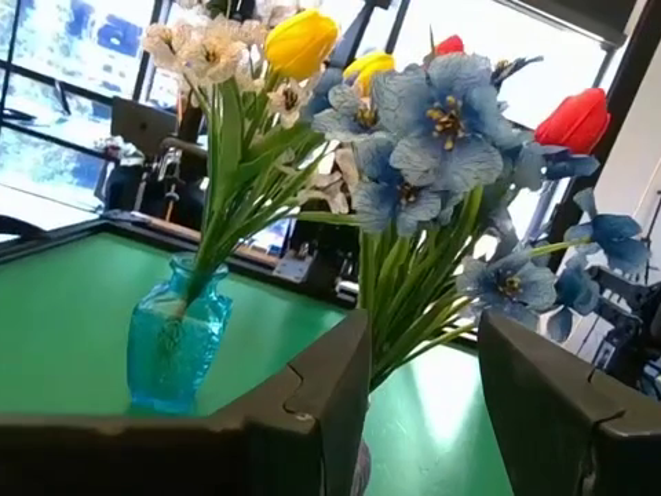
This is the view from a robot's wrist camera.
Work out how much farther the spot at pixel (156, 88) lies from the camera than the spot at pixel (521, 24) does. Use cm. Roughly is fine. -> 55 cm
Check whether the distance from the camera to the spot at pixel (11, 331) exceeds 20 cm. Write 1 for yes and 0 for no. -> 1
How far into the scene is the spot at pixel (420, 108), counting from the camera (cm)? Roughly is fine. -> 12 cm
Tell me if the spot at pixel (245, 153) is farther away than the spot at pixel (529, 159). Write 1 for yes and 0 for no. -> 1
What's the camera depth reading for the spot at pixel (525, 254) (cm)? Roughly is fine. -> 16 cm
